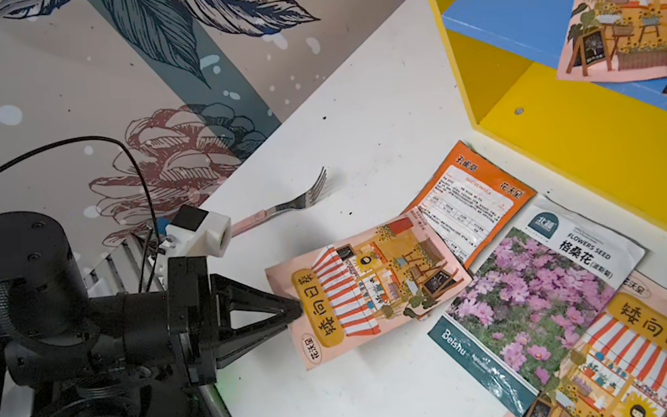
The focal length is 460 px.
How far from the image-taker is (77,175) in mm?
684

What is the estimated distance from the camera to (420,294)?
1.418 feet

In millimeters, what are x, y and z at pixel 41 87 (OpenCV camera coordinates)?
(-332, -126, 625)

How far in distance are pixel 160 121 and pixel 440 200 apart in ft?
1.382

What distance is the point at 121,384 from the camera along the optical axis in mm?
381

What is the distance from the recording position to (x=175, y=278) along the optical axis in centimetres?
37.4

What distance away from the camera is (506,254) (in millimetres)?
412

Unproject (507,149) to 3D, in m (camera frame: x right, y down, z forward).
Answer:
(0.192, -0.060, 0.483)

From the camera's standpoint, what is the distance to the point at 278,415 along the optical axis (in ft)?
1.492

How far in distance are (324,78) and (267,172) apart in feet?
0.692

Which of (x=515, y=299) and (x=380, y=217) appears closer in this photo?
(x=515, y=299)

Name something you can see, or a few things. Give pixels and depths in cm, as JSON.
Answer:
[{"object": "orange bag", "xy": [470, 197], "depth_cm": 46.9}]

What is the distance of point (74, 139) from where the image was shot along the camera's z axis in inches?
25.42

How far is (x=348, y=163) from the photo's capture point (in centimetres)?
59.7

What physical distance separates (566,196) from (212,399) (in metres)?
0.419

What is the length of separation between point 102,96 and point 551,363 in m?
0.610

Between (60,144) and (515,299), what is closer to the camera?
(515,299)

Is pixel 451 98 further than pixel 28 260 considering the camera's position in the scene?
Yes
